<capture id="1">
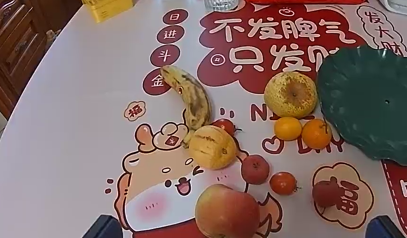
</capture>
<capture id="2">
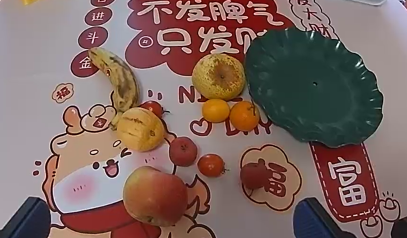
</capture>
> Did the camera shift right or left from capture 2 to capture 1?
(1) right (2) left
2
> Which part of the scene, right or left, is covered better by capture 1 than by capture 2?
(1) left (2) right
1
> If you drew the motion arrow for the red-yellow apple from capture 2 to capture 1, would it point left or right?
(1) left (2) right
2
